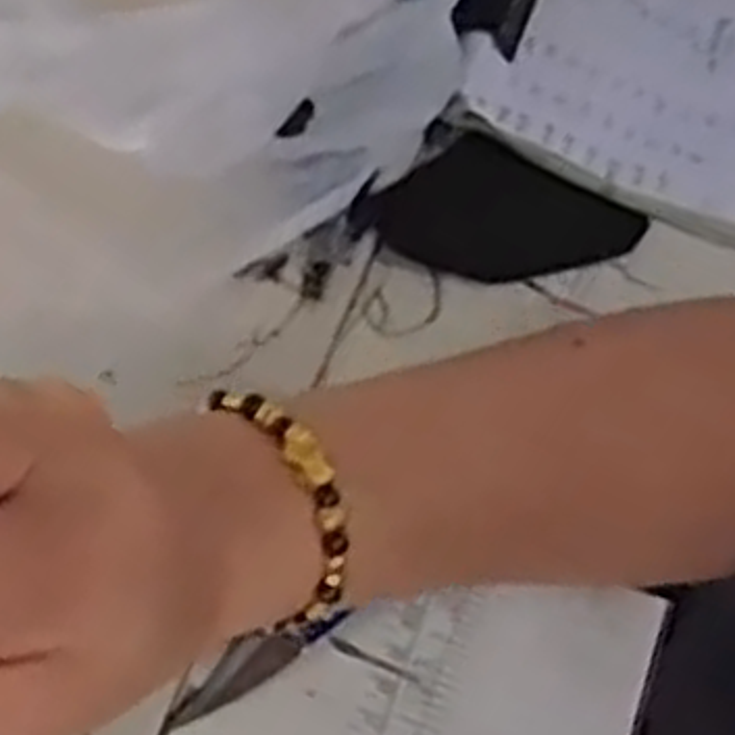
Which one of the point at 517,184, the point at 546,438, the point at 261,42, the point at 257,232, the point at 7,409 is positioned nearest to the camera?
the point at 7,409

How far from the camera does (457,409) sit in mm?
355

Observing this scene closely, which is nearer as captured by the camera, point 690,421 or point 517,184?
point 690,421

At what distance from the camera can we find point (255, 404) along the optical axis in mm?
322

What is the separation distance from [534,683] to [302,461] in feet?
0.458

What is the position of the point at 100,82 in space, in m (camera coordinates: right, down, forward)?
(-0.067, -0.072, 0.391)

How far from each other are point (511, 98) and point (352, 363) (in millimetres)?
103

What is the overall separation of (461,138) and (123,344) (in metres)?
0.133

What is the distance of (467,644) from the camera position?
0.420 metres

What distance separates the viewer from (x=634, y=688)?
16.51 inches

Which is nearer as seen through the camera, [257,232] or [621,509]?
[621,509]

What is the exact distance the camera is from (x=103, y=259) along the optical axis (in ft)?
1.440

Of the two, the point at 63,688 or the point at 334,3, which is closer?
the point at 63,688

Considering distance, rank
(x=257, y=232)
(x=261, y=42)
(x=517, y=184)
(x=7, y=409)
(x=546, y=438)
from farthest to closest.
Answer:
(x=517, y=184) → (x=257, y=232) → (x=261, y=42) → (x=546, y=438) → (x=7, y=409)

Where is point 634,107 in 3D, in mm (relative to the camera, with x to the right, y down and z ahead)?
(85, -84, 506)

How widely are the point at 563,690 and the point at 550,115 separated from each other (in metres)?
0.184

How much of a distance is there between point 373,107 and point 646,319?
10.6 centimetres

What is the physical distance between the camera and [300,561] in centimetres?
30.8

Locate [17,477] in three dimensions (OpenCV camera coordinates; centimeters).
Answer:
(-4.9, 1.6, 21.8)

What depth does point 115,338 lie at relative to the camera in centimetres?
44.1

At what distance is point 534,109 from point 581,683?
0.605 feet

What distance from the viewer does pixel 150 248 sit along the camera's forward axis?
44.3 centimetres

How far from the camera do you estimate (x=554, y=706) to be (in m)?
0.415
